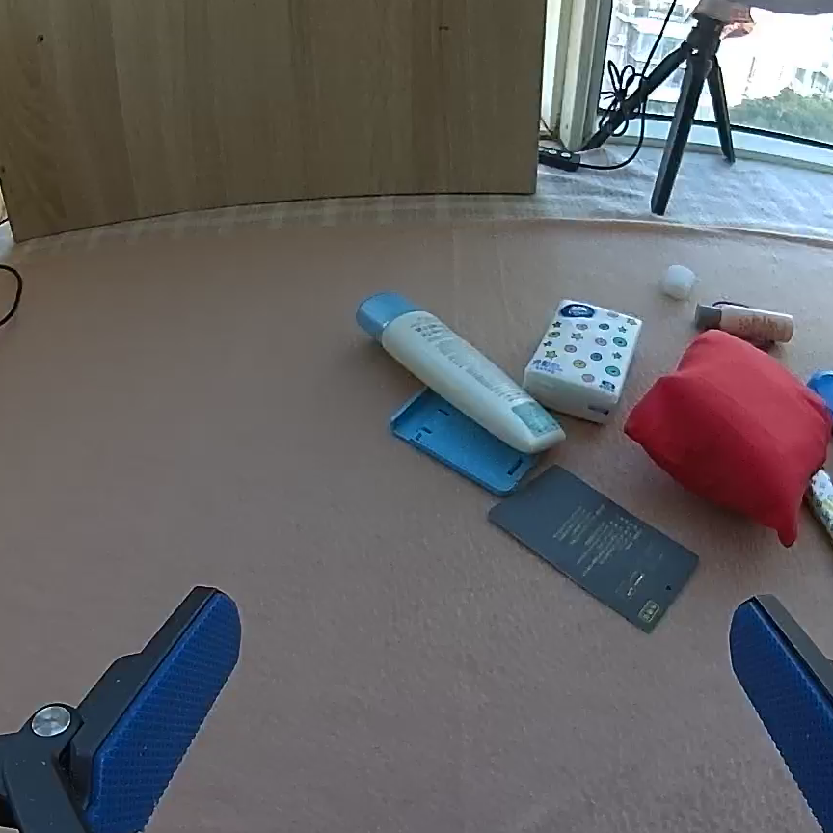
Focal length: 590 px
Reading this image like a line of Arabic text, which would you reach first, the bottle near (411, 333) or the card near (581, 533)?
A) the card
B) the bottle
A)
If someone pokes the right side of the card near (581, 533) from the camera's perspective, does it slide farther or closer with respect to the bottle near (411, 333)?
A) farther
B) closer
B)
